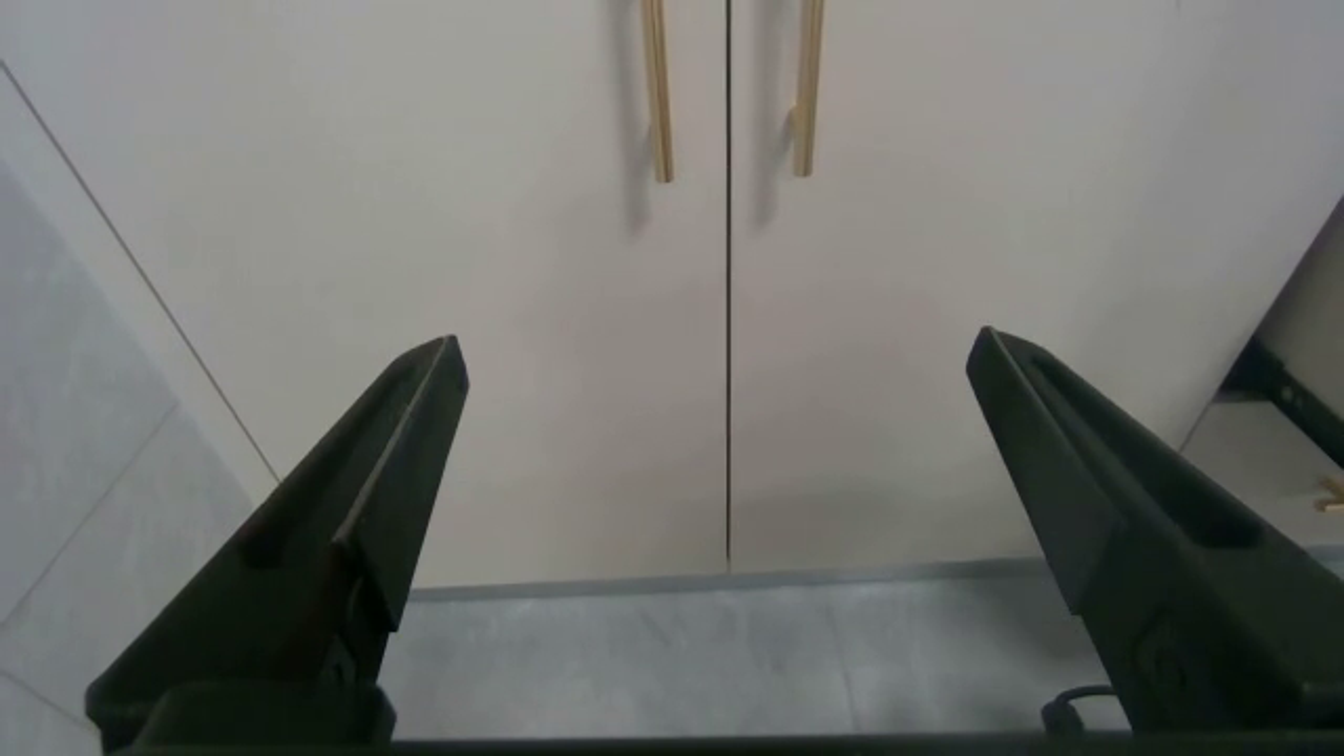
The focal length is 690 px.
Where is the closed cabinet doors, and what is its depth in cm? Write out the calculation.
Pixel: (948, 316)
Edges: (733, 284), (1284, 284)
Apparent span = 1284 − 733 = 551 px
Physical span ≈ 44.1 cm
Depth = focal length × physical span ÷ apparent span = 690 × 44.1 ÷ 551 = 55.2 cm
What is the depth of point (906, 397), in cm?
60.4
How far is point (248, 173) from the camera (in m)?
0.450
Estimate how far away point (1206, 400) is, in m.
0.622
